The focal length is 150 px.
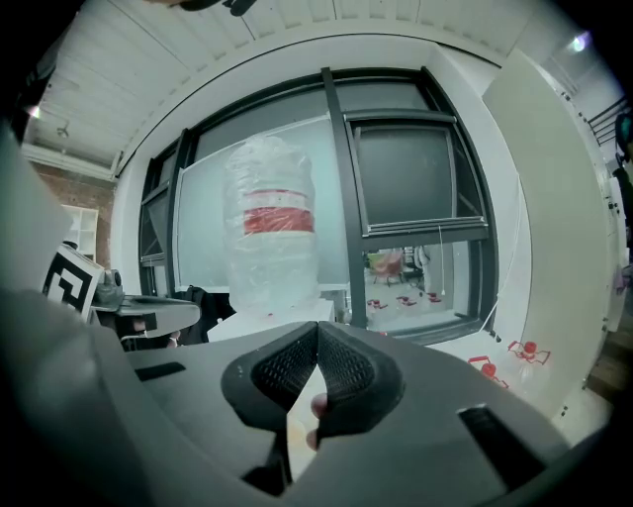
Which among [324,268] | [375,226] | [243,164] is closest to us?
[243,164]

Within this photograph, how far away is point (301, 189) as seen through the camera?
329 millimetres

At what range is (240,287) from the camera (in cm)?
29.8

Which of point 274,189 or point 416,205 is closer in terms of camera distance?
point 274,189

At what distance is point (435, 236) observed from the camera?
0.67 metres

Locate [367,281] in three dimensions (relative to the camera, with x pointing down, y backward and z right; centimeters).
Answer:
(17.9, -88.9, 29.6)

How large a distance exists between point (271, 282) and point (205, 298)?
0.96 meters

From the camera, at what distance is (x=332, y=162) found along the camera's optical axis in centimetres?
78.9

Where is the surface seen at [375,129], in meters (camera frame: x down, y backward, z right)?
(-0.771, -0.746, 0.348)

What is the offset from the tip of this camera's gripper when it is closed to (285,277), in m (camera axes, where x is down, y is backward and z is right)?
(0.000, -0.205, -0.066)

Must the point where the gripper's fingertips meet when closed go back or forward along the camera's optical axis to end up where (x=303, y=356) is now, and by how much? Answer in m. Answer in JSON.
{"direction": "back", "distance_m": 0.022}

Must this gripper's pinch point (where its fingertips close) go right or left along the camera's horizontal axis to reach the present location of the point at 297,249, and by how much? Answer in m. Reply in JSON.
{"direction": "left", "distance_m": 0.041}

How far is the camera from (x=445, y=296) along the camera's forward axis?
84.6 centimetres

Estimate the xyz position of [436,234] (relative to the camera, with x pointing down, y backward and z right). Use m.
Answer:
(-0.098, -0.668, 0.617)

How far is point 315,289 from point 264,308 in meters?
0.13

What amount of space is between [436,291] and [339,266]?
712 millimetres

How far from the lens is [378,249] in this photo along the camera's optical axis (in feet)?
2.38

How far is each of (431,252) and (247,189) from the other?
3.371ft

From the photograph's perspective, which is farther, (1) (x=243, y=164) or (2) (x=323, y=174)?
(2) (x=323, y=174)

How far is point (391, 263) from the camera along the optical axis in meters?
0.86

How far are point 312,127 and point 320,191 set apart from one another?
0.47m

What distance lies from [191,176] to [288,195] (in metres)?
1.37

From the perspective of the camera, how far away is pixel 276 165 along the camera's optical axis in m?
0.29

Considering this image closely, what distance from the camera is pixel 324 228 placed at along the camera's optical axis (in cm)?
81.4

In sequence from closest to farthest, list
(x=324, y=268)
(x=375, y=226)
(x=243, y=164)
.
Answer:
1. (x=243, y=164)
2. (x=375, y=226)
3. (x=324, y=268)

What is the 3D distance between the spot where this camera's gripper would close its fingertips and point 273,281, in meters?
0.21

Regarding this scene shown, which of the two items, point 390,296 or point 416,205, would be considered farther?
point 390,296
